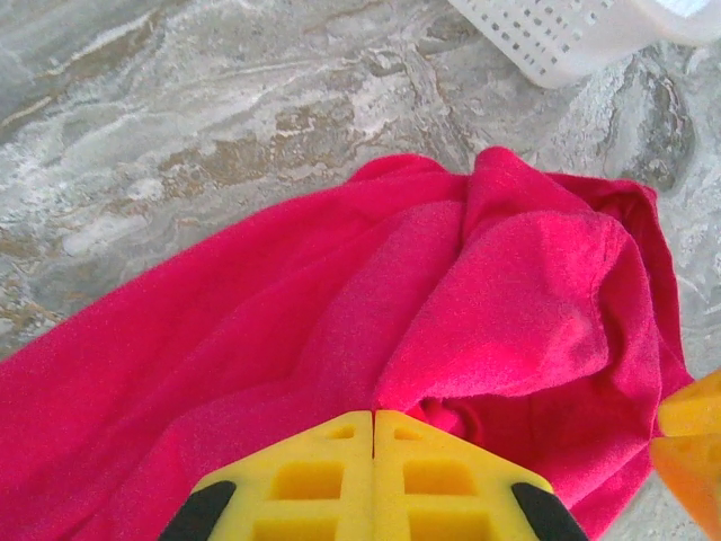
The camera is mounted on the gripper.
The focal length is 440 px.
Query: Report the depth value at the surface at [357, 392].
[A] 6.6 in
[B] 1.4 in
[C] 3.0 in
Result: A
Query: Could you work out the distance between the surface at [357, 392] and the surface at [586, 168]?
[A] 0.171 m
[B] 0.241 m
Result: B
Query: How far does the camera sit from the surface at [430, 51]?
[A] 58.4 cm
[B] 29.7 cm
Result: B
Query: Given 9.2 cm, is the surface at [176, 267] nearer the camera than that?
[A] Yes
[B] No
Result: B
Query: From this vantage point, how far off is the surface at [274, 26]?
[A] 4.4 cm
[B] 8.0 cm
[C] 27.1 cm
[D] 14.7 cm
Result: C
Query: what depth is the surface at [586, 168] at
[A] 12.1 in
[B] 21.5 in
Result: A
